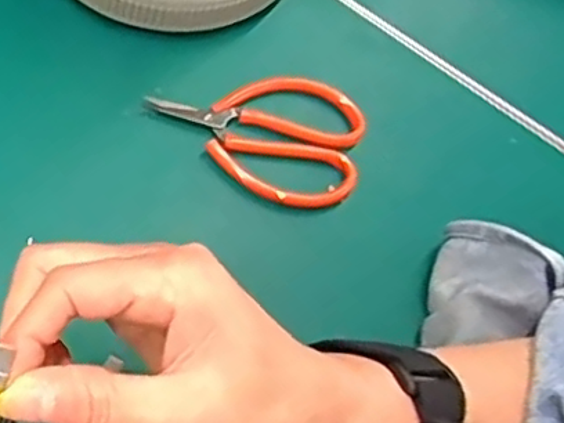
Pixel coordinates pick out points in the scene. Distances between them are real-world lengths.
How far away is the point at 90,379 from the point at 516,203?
0.311 metres

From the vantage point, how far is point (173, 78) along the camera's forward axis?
0.431 metres

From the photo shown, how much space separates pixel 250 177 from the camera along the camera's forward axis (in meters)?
0.412

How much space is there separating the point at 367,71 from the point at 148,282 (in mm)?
279

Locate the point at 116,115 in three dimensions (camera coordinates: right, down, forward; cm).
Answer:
(-9.0, -5.3, 41.3)

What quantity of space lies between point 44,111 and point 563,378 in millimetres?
265

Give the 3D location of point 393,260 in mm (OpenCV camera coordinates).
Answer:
(55, 26, 445)

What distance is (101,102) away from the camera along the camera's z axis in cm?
41.2

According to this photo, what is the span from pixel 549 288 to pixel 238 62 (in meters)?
0.196

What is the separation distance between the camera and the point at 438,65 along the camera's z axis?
477 millimetres

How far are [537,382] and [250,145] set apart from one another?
176 mm

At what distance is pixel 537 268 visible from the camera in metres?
0.390

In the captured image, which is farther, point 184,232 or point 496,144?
point 496,144

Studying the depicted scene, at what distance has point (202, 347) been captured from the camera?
0.234 m

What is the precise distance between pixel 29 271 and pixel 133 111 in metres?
0.192

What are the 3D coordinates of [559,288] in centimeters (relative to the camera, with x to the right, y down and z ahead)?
(11.6, 3.3, 38.7)

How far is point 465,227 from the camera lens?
0.406 m

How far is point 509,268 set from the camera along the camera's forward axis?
1.295 feet

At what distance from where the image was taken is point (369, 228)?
1.437 ft

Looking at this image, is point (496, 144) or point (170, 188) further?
point (496, 144)
